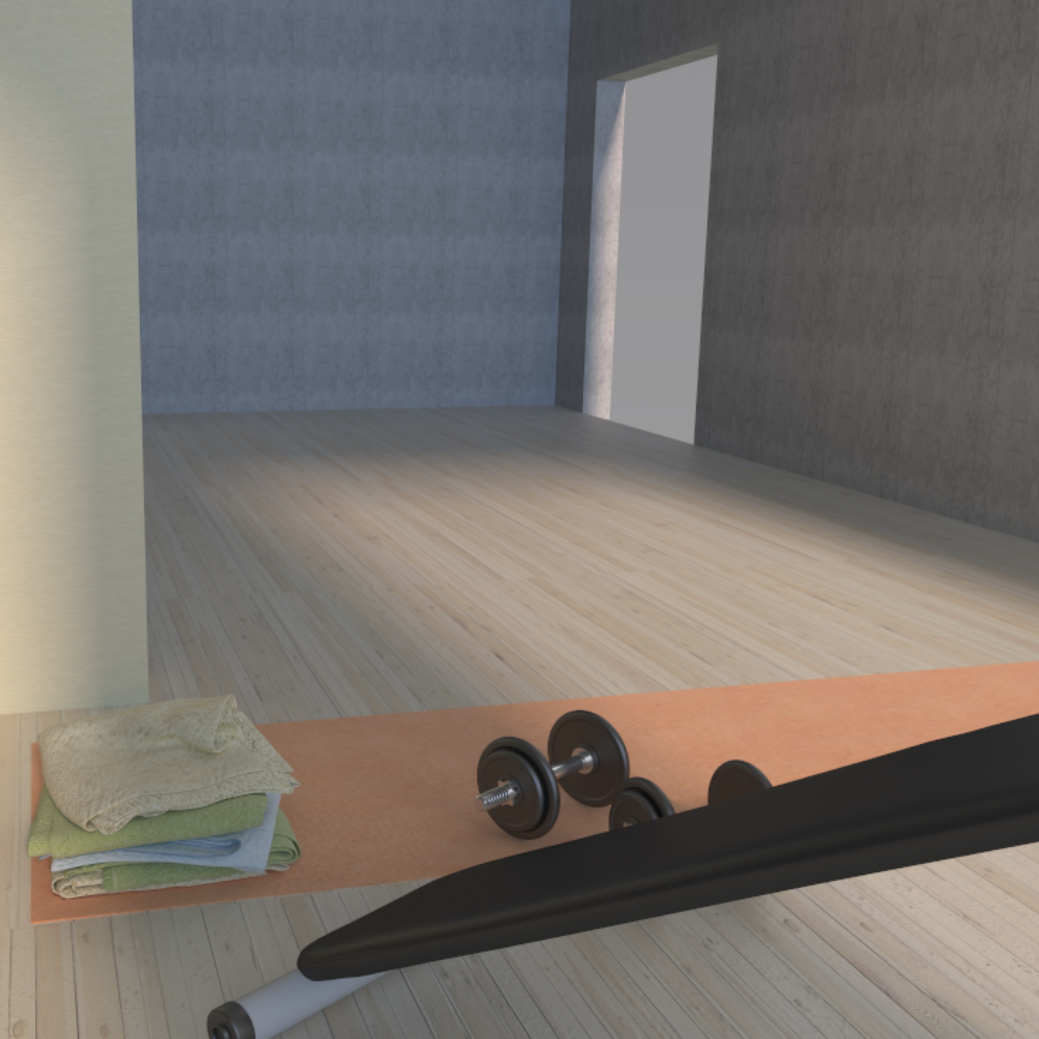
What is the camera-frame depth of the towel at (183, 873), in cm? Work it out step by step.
Edge pixels: (64, 897), (295, 836)
Actual span across the line of sight ≈ 40.3 cm
Span in the image = √((295 − 64)² + (897 − 836)²) = 239 px
Focal length ≈ 1250 px
Depth = focal length × actual span ÷ span in the image = 1250 × 40.3 ÷ 239 = 210.8 cm
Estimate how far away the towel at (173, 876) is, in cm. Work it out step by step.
Edge pixels: (51, 884), (296, 858)
Actual span across the line of sight ≈ 41.6 cm
Span in the image = √((296 − 51)² + (884 − 858)²) = 246 px
Depth = focal length × actual span ÷ span in the image = 1250 × 41.6 ÷ 246 = 211.4 cm
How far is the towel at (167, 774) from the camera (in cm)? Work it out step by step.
Edge pixels: (49, 794), (268, 744)
Actual span across the line of sight ≈ 37.3 cm
Span in the image = √((268 − 49)² + (794 − 744)²) = 225 px
Depth = focal length × actual span ÷ span in the image = 1250 × 37.3 ÷ 225 = 207.2 cm
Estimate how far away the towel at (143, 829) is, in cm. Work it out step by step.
Edge pixels: (32, 818), (257, 824)
Actual span across the line of sight ≈ 37.1 cm
Span in the image = √((257 − 32)² + (824 − 818)²) = 225 px
Depth = focal length × actual span ÷ span in the image = 1250 × 37.1 ÷ 225 = 206.1 cm
